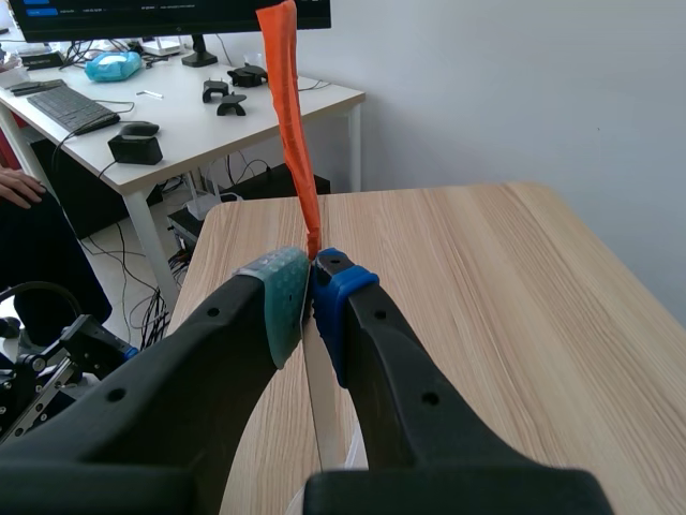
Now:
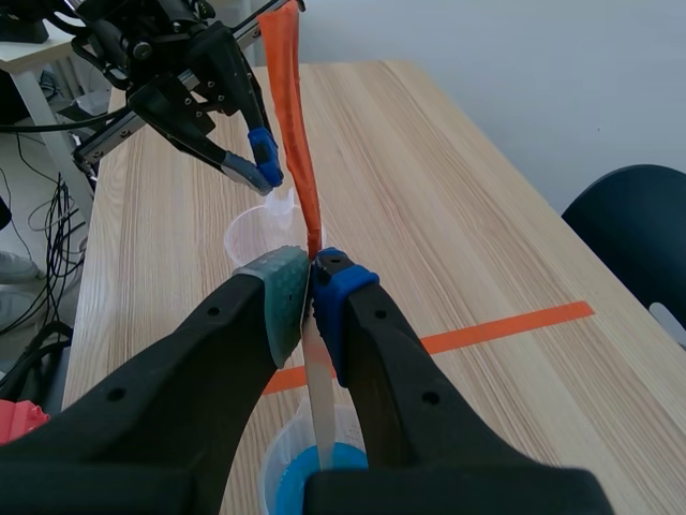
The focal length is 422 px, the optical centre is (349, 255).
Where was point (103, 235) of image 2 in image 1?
hidden
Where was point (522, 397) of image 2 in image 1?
out of view
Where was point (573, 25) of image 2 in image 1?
out of view
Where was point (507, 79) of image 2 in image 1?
[667, 199]
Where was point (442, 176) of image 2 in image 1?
[599, 365]
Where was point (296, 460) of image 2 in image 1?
out of view
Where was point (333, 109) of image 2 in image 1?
[446, 249]
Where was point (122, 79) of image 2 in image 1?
hidden
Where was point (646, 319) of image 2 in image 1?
out of view
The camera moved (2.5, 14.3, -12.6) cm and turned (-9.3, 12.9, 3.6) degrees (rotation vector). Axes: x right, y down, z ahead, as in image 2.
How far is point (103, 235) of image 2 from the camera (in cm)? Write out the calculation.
Match in image 1: hidden, so can't triangulate
Depth ≈ 50.3 cm
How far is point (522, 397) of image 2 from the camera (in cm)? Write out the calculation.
Match in image 1: out of view, so can't triangulate
Depth ≈ 38.9 cm
